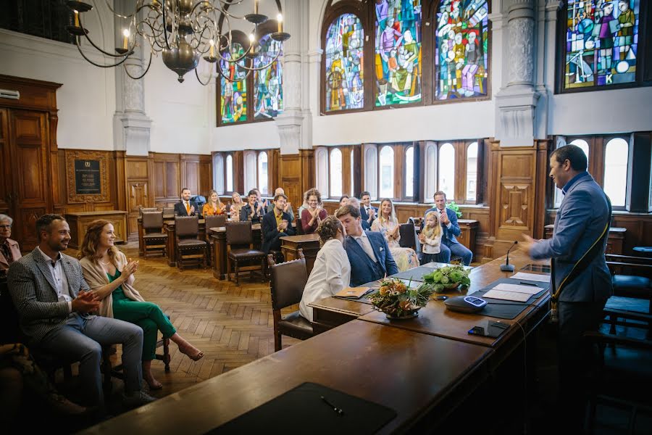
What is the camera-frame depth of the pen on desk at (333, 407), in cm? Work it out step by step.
Edge pixels: (320, 396), (343, 414)
Physical size parallel to the image plane ~ 9.7 cm
Size in pixels = sqrt((343 - 320)**2 + (414 - 396)**2) = 29 px
Focal length ~ 450 px
Depth = focal length * physical size / size in pixels = 450 * 9.7 / 29 = 150.5 cm
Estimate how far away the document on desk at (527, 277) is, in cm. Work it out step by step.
Edge pixels: (512, 275), (550, 279)
Physical size parallel to the image plane ~ 31.2 cm
Size in pixels = sqrt((550 - 512)**2 + (279 - 275)**2) = 38 px
Depth = focal length * physical size / size in pixels = 450 * 31.2 / 38 = 369.5 cm
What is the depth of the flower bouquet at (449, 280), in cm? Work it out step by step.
Edge pixels: (423, 281), (469, 277)
Physical size parallel to the image plane ~ 33.6 cm
Size in pixels = sqrt((469 - 423)**2 + (281 - 277)**2) = 46 px
Depth = focal length * physical size / size in pixels = 450 * 33.6 / 46 = 328.7 cm
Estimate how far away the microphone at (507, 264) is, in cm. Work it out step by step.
Edge pixels: (515, 240), (511, 272)
Physical size parallel to the image plane ~ 27.7 cm
Size in pixels = sqrt((515 - 511)**2 + (272 - 240)**2) = 32 px
Depth = focal length * physical size / size in pixels = 450 * 27.7 / 32 = 389.5 cm
